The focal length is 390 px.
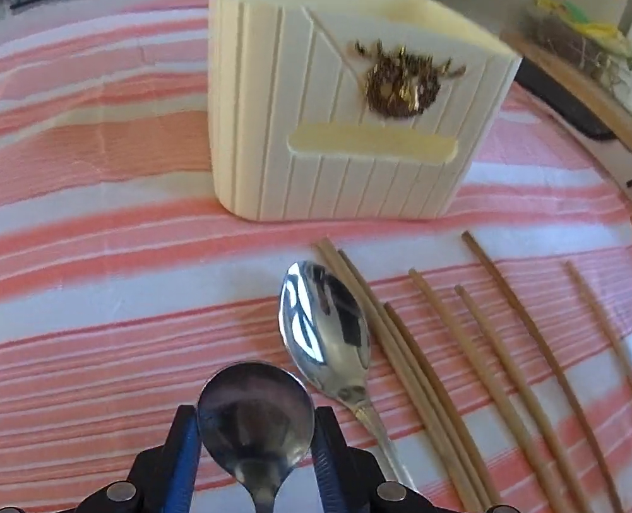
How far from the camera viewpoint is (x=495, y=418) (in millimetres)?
170

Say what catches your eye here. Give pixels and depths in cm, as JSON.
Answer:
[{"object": "round-bowled steel spoon", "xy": [256, 418], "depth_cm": 9.8}, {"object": "coral-and-white striped cloth", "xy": [35, 293], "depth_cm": 16.2}, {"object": "cream ribbed plastic utensil holder", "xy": [338, 110], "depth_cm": 17.6}]

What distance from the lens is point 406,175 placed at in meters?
0.218

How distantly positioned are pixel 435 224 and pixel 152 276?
0.586ft

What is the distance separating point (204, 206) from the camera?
22.3cm

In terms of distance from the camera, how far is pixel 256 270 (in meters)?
0.199

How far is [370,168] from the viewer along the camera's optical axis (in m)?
0.208

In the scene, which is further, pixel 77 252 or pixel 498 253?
pixel 498 253

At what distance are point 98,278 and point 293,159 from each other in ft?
0.380

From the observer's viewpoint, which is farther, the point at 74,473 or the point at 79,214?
the point at 79,214

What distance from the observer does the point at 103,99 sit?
11.37 inches

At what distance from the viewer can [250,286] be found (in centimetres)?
19.2

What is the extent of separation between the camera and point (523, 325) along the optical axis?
0.705ft

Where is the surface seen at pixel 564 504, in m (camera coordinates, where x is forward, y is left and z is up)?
(0.144, -0.140, -0.119)

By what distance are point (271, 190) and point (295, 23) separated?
9.2cm

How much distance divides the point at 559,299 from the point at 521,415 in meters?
0.107

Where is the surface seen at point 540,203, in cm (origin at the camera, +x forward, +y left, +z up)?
(31.3, -20.5, 5.5)

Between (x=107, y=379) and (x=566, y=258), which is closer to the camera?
(x=107, y=379)
